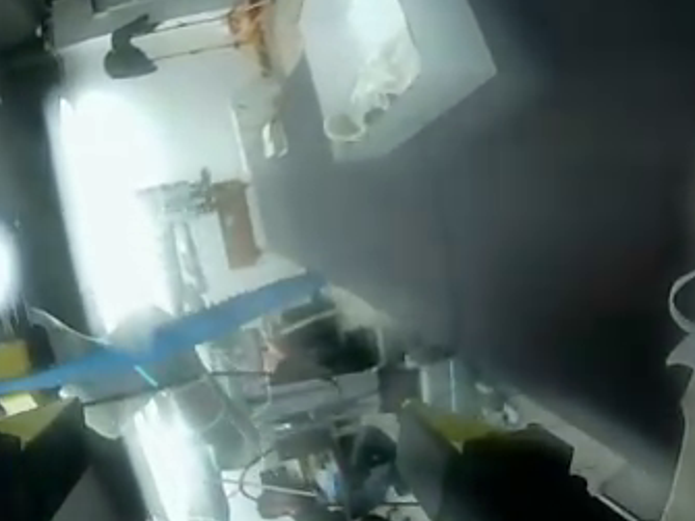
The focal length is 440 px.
The distance separating the surface at (x=67, y=210) and the surface at (x=239, y=169) is roughly 1.94 m.
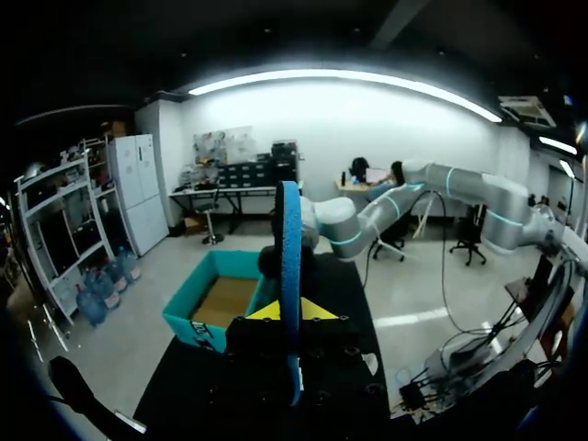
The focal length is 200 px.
The distance separating the surface at (x=357, y=207) and the surface at (x=339, y=175) is roughly 0.62 m.
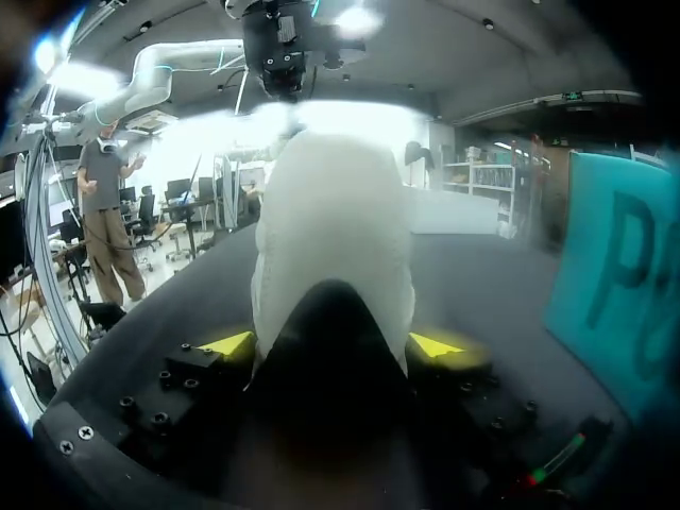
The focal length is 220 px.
The distance separating the surface at (x=214, y=282) and the surface at (x=226, y=250) is roughly 0.13 m.
